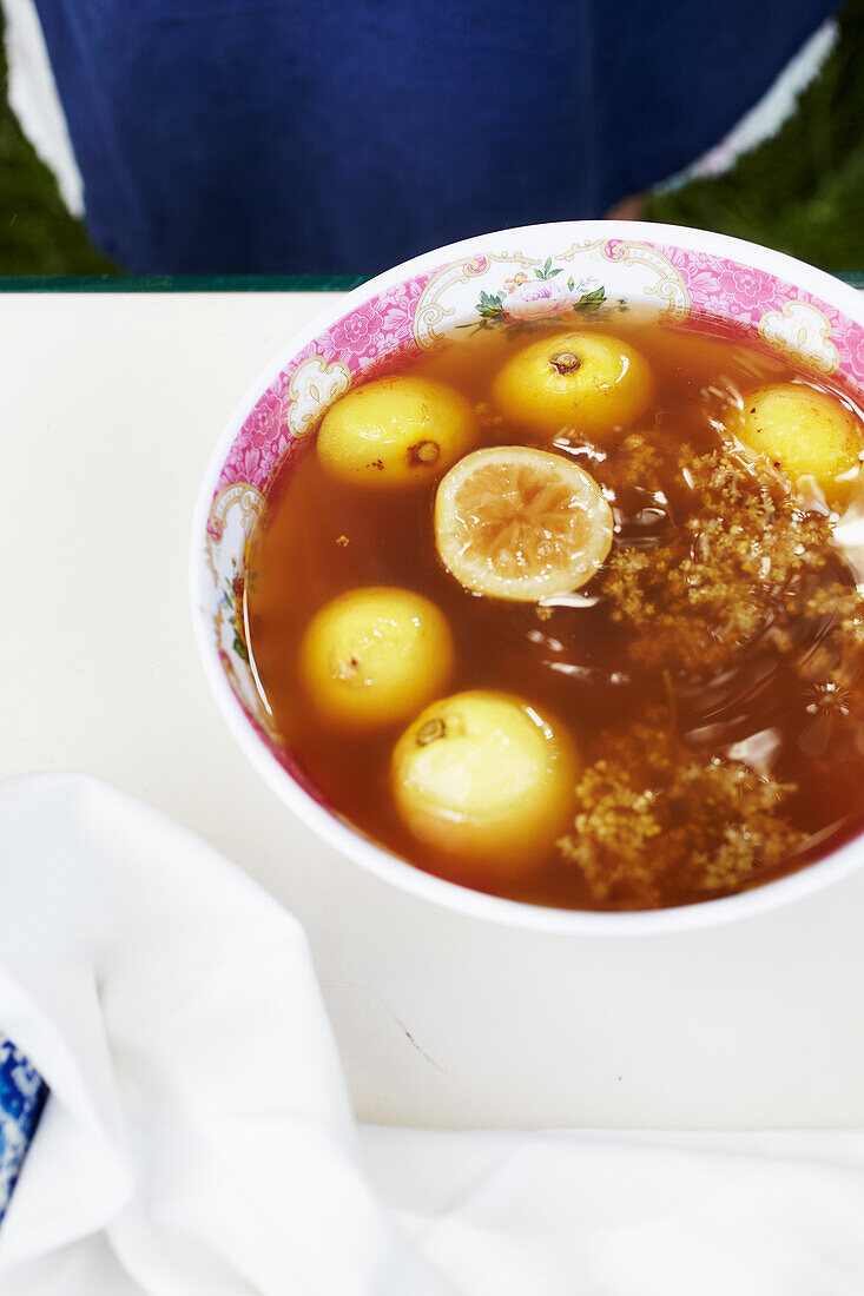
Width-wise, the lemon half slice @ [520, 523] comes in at 6 cm.
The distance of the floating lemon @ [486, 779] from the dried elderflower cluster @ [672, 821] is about 6 cm.
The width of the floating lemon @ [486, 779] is 6 cm.
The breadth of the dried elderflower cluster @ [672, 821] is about 8 cm.
